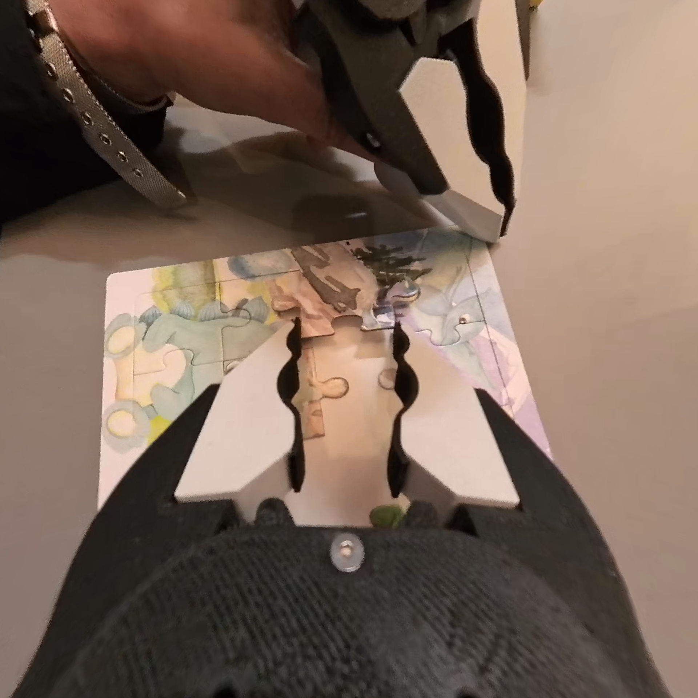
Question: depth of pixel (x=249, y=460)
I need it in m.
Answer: 0.069

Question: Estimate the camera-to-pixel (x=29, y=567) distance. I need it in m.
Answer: 0.131

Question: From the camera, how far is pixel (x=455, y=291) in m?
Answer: 0.163

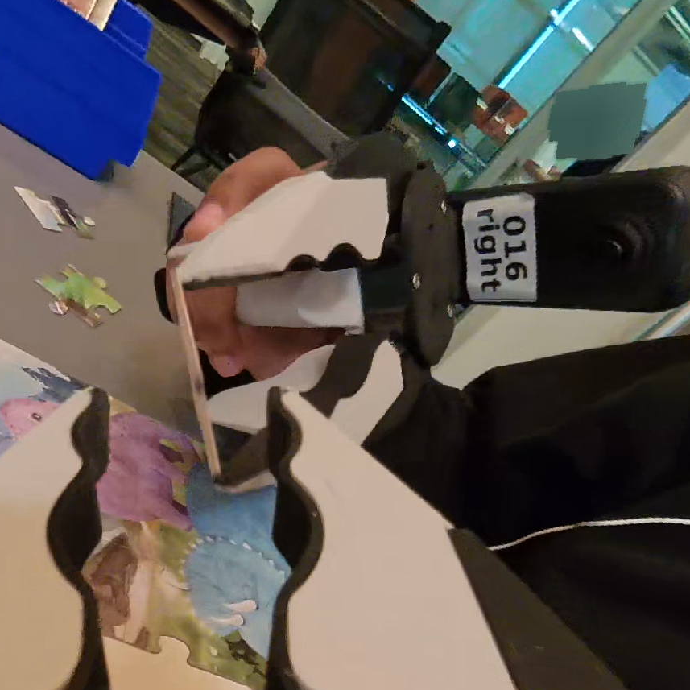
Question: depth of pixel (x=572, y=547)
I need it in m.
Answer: 0.376

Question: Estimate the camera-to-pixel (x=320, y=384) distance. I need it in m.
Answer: 0.216

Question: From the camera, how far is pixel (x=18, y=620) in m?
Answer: 0.067

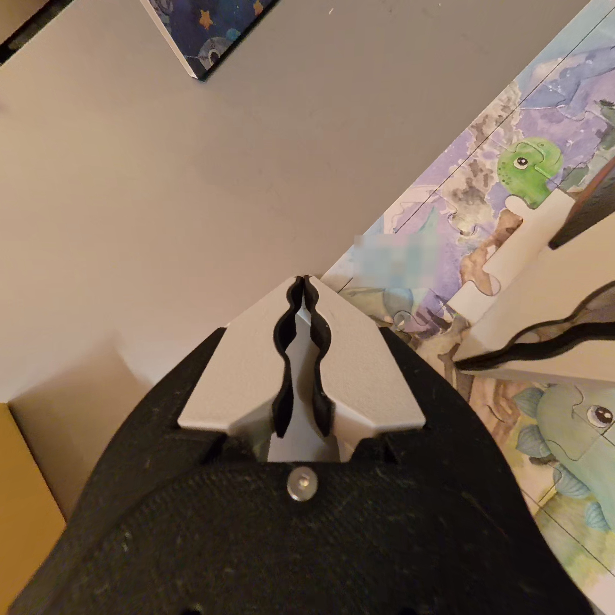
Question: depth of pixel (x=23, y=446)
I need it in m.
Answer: 0.153

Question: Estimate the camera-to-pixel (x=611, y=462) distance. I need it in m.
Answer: 0.124

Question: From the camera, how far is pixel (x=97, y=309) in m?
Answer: 0.164

